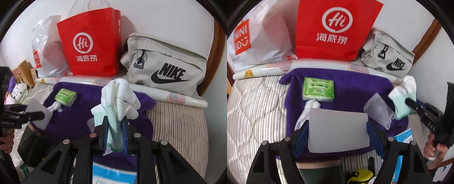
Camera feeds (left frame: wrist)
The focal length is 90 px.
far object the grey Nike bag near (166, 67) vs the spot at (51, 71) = The spot at (51, 71).
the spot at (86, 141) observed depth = 6.5 centimetres.
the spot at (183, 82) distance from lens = 22.1 centimetres.
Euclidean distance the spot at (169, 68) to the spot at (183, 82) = 6.9 centimetres.
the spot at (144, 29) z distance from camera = 26.6 centimetres.
